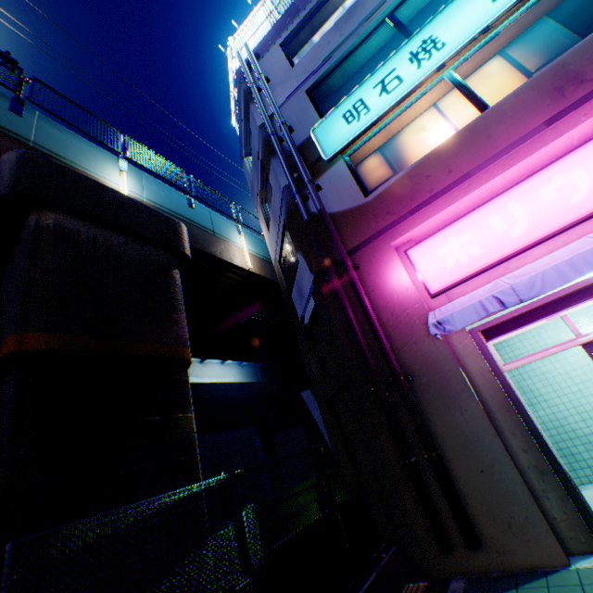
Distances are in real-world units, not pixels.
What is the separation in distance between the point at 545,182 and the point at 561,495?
4.77 metres

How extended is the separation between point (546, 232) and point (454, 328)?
2.20 metres

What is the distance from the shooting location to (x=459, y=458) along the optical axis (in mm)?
4715

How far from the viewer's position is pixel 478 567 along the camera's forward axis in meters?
4.29

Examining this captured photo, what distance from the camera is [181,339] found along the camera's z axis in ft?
22.8

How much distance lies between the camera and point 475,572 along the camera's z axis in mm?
4297

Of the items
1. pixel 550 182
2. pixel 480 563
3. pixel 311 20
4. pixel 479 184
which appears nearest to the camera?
pixel 480 563

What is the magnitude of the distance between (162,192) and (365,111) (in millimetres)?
7139

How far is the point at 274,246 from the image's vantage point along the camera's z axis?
35.9 ft

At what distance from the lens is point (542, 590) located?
3.53m

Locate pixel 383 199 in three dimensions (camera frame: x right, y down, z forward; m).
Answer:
(1.92, -2.14, 6.56)

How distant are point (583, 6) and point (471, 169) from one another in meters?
3.90

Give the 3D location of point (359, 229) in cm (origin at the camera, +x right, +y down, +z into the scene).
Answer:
(142, -153, 675)

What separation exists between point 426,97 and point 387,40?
300 centimetres

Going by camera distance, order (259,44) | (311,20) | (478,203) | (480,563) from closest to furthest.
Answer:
(480,563)
(478,203)
(311,20)
(259,44)

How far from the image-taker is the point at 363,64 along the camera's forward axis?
8.70 m

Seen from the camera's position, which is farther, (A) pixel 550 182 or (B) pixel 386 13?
(B) pixel 386 13

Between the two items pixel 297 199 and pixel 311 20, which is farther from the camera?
pixel 311 20

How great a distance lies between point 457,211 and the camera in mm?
5910

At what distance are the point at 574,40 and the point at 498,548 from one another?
8.92 metres

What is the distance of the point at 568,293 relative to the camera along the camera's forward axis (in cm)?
473

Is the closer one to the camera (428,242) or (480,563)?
(480,563)

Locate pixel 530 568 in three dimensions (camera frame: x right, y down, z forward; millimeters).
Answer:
(3150, 3662, 3992)
